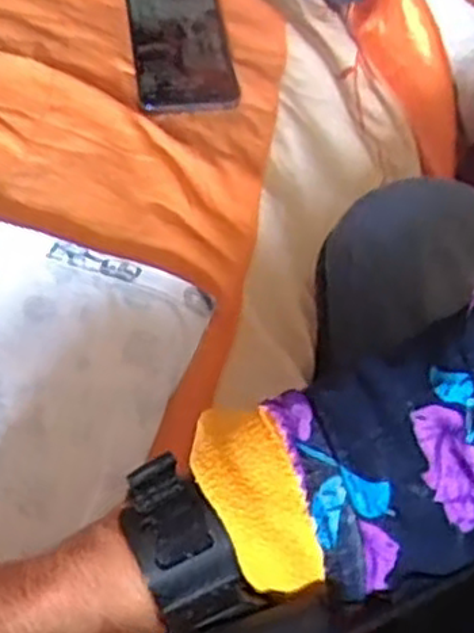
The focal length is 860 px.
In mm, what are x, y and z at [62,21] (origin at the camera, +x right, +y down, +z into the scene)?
(-145, -246, 704)

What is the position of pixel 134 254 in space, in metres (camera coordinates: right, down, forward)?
(-0.067, -0.041, 0.555)

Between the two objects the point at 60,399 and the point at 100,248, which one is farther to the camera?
the point at 100,248

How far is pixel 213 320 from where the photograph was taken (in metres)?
0.52

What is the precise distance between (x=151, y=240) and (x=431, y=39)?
28.3 cm

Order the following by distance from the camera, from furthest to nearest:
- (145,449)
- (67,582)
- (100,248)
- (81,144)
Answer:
(81,144), (100,248), (145,449), (67,582)

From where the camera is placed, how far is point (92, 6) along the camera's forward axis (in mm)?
722

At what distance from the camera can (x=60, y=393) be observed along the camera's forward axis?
1.577ft

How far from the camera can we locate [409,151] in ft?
2.12

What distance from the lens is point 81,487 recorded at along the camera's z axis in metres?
0.45

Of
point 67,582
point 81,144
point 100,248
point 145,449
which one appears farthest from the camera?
point 81,144

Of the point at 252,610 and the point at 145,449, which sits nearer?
the point at 252,610

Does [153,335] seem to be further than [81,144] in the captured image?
No

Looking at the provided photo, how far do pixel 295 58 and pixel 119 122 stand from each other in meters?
0.15

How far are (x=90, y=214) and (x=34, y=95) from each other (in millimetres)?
132

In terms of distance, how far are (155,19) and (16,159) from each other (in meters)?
0.19

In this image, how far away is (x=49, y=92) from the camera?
637 mm

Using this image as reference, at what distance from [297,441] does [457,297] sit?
0.551 ft

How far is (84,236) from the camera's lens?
560mm

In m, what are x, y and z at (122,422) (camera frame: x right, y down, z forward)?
(-0.063, 0.058, 0.471)

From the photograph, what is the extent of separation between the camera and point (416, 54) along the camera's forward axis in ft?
2.21

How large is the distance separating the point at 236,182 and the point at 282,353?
136 mm

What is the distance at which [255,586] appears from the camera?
33.3 cm
